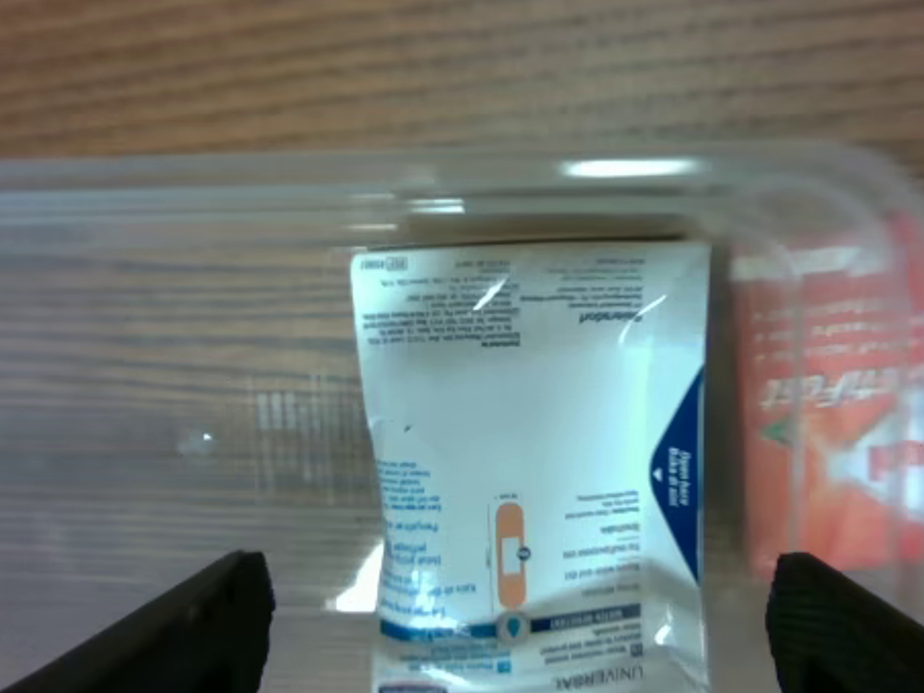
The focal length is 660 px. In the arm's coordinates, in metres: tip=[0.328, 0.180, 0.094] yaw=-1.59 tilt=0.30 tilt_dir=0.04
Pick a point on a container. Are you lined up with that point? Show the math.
Container: at (115, 422)
Where the gripper would land: (515, 473)
Error right in the image ≈ -0.123 m
Error up in the image ≈ -0.002 m
Image right, in the arm's axes = (cos(yaw), sin(yaw)) = (cos(-1.59), sin(-1.59)) = (-0.019, -1.000)
Image up, in the arm's axes = (-sin(yaw), cos(yaw)) = (1.000, -0.019)
Move = error right * image right + error up * image up = -0.123 * (-0.019, -1.000) + (-0.002) * (1.000, -0.019) = (0.000, 0.123) m
Goal = tip + move = (0.328, 0.180) + (0.000, 0.123) = (0.328, 0.303) m
Distance to move = sqrt(0.000^2 + 0.123^2) = 0.123 m
Lined up (within 0.02 m)? 0.123 >= 0.02, so no
